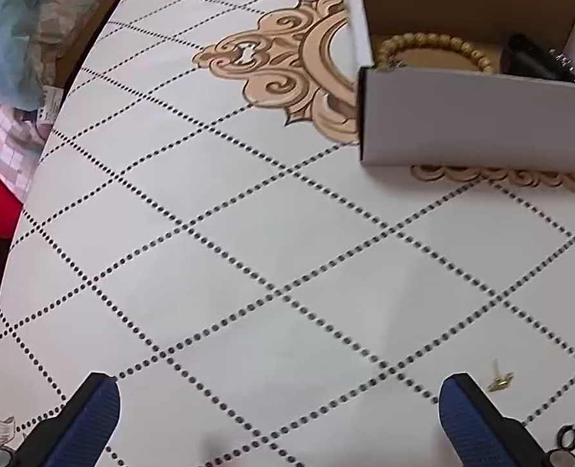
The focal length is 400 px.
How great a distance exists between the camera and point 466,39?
0.241m

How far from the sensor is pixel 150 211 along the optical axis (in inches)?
8.40

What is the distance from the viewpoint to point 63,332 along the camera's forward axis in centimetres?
18.9

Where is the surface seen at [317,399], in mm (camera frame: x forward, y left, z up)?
(162, -13, -72)

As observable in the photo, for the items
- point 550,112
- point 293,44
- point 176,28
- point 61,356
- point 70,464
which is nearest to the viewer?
point 70,464

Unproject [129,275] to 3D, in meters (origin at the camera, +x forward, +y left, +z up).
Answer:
(0.198, 0.084, -0.022)

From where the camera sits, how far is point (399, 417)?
0.154 meters

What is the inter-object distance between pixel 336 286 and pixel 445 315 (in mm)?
53

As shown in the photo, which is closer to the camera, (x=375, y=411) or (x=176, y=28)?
(x=375, y=411)

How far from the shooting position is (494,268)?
176 millimetres

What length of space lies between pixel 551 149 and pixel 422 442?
161 millimetres

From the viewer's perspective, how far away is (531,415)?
0.144 m

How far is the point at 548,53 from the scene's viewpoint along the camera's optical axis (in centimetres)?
21.2

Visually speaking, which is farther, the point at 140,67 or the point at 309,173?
the point at 140,67

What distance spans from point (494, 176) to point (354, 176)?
8.0 centimetres

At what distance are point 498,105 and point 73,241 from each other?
0.237m

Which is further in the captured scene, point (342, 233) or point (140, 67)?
point (140, 67)

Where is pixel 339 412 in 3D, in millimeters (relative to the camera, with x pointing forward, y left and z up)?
(158, -23, -77)

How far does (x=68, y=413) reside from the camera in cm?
8.0

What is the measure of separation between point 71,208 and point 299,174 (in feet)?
0.469

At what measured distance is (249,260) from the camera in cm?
19.4

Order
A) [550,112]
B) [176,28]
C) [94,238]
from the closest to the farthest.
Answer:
[550,112] → [94,238] → [176,28]

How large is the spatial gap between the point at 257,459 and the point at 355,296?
0.284 feet
